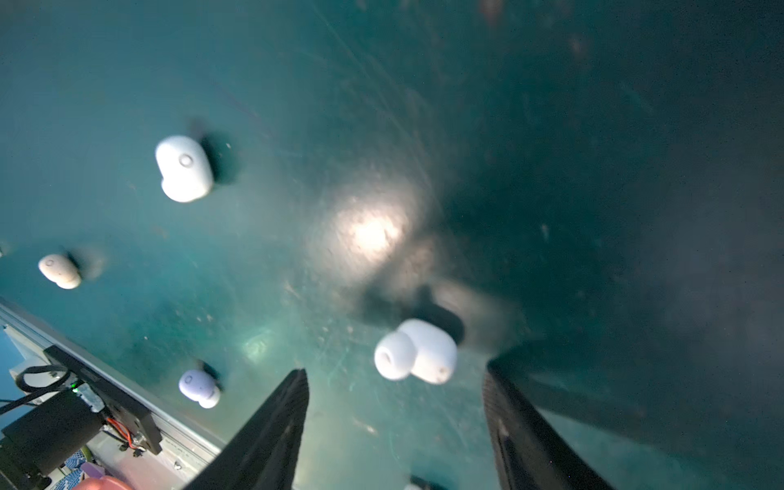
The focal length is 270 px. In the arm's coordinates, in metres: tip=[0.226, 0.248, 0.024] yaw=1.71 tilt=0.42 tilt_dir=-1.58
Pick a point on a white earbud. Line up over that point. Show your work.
White earbud: pixel (415, 352)
Going straight down, the gripper lands at: (405, 350)
Gap right in the picture ≈ 0.008 m
Gap up in the picture ≈ 0.015 m
Picture right, in the arm's axes = (cos(yaw), sin(yaw)) = (cos(1.71), sin(1.71)) = (-0.139, 0.990)
Picture up, in the arm's axes = (-sin(yaw), cos(yaw)) = (-0.990, -0.139)
Move = gap right * picture right + gap up * picture up = 0.008 * (-0.139, 0.990) + 0.015 * (-0.990, -0.139) = (-0.016, 0.006) m
New position = tip + move = (0.226, 0.248) + (-0.016, 0.006) = (0.210, 0.254) m
Distance to move = sqrt((-0.016)^2 + 0.006^2) = 0.017 m
Lined up before the move (within 0.02 m)? 0.017 < 0.02, so yes
